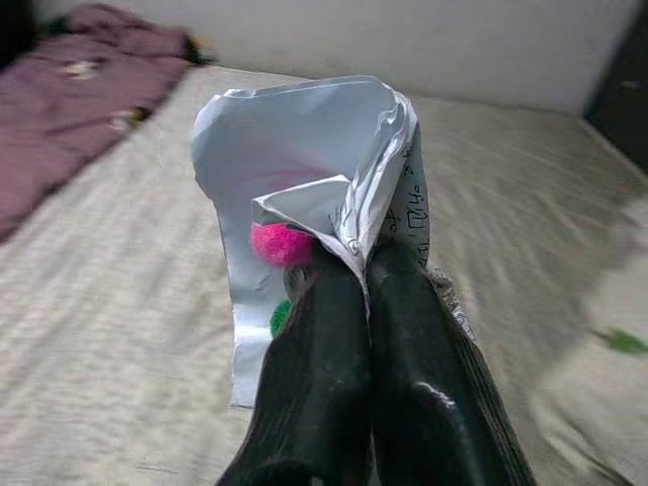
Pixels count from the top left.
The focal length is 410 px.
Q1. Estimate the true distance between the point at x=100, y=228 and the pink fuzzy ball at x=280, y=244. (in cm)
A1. approx. 67.2 centimeters

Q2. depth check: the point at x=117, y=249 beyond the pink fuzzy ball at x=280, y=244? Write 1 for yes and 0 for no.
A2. 1

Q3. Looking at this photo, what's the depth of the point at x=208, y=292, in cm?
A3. approx. 59.2 centimeters

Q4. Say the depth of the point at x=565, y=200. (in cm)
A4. approx. 90.2 centimeters

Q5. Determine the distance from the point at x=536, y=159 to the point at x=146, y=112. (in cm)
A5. approx. 97.5 centimeters

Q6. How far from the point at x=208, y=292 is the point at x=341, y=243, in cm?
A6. approx. 54.0 centimeters

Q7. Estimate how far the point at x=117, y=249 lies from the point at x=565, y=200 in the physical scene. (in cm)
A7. approx. 89.6 centimeters

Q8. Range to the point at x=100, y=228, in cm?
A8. approx. 67.5 centimeters

